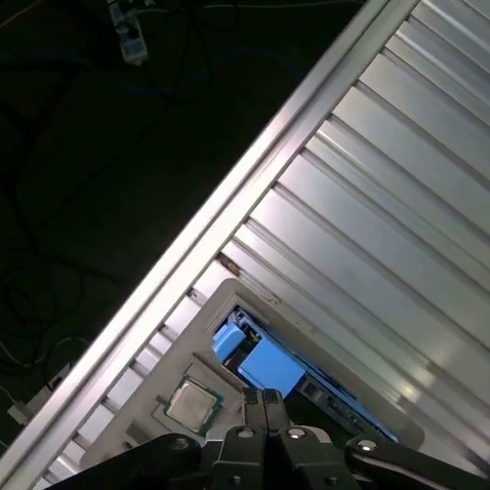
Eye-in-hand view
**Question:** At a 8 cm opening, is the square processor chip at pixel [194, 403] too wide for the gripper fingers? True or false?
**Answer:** False

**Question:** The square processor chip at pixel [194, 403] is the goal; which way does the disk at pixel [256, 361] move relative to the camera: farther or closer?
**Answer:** Farther

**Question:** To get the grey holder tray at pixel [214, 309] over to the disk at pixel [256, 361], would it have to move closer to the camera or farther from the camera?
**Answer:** Closer

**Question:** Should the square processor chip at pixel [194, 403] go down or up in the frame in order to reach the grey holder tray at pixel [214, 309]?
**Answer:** Up

